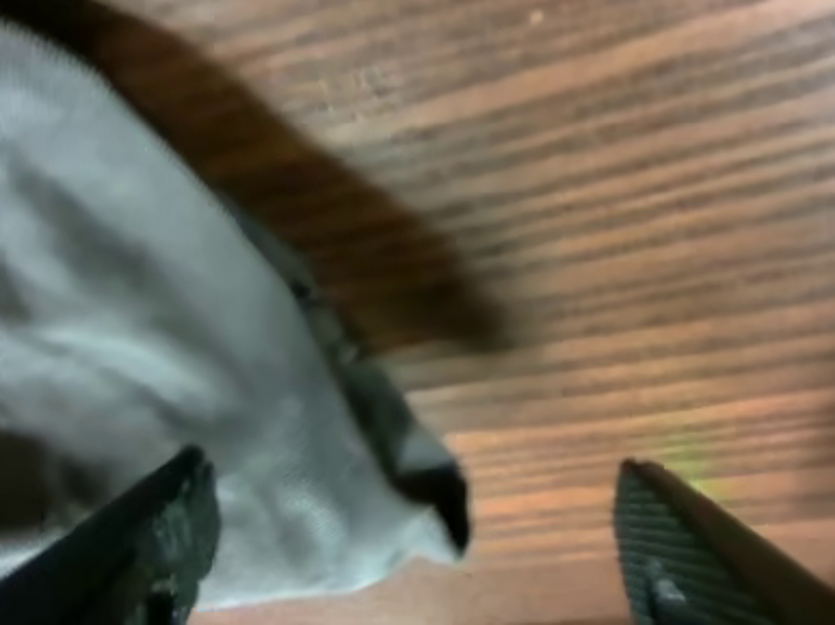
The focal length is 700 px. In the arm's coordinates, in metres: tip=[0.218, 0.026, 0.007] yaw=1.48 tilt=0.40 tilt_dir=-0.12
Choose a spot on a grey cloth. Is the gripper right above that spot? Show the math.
Grey cloth: pixel (20, 321)
Going straight down, the gripper lands at: (416, 364)
Gap right in the image ≈ -0.053 m
Gap up in the image ≈ 0.018 m
Image right, in the arm's axes = (cos(yaw), sin(yaw)) = (cos(1.48), sin(1.48)) = (0.091, 0.996)
Image up, in the arm's axes = (-sin(yaw), cos(yaw)) = (-0.996, 0.091)
Move = gap right × image right + gap up × image up = -0.053 × (0.091, 0.996) + 0.018 × (-0.996, 0.091) = (-0.023, -0.051) m
Target = tip + move = (0.218, 0.026) + (-0.023, -0.051) = (0.195, -0.025) m
Length of the move = √((-0.023)² + (-0.051)²) = 0.056 m
Lined up (within 0.02 m)? 0.056 ≥ 0.02, so no
